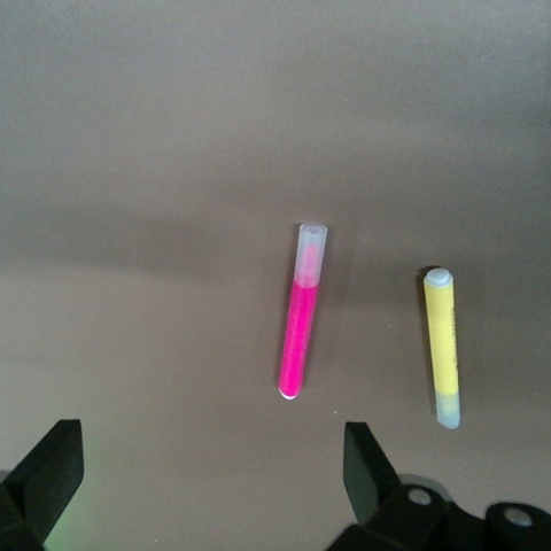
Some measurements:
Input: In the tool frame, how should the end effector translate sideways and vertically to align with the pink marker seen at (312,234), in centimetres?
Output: Right 5 cm, up 8 cm
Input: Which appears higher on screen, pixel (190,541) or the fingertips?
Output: The fingertips
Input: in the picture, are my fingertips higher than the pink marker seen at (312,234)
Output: No
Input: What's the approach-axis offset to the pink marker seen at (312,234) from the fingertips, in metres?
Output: 0.09 m
